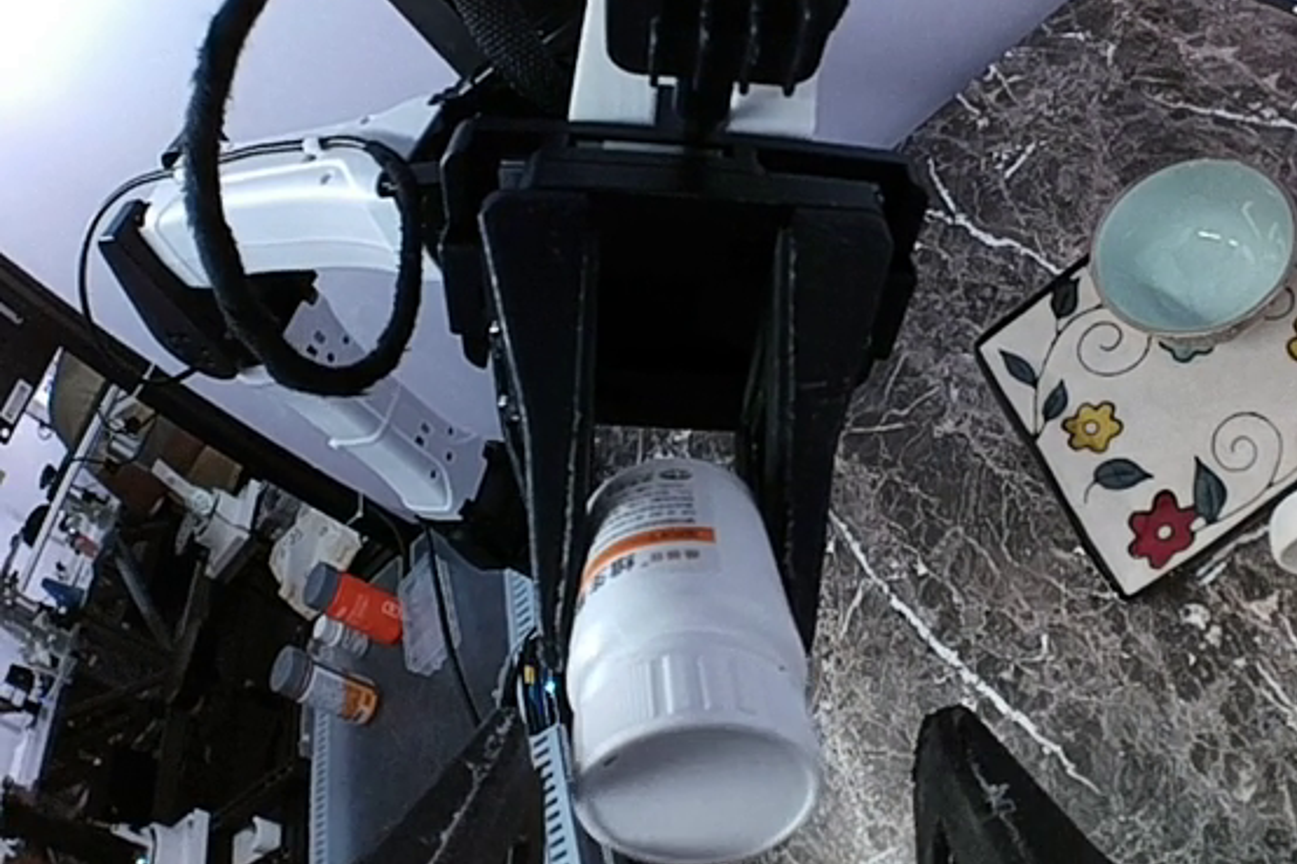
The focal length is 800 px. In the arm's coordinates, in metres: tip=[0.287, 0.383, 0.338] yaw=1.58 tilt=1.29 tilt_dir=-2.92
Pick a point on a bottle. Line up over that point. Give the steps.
Bottle: pixel (682, 677)
Where the gripper would land: (730, 749)
Gap right in the image ≈ 0.007 m, after correcting for the viewing angle (in raw pixels, the point is left of the landing spot)
Gap up in the image ≈ 0.004 m
Image right, in the arm's axes = (cos(yaw), sin(yaw)) = (cos(1.58), sin(1.58)) = (-0.009, 1.000)
Image up, in the arm's axes = (-sin(yaw), cos(yaw)) = (-1.000, -0.009)
Move = gap right × image right + gap up × image up = 0.007 × (-0.009, 1.000) + 0.004 × (-1.000, -0.009) = (-0.004, 0.007) m
New position = tip + move = (0.287, 0.383) + (-0.004, 0.007) = (0.283, 0.390) m
Distance to move = √((-0.004)² + 0.007²) = 0.008 m
Lined up to begin with (within 0.02 m)? 0.008 < 0.02, so yes
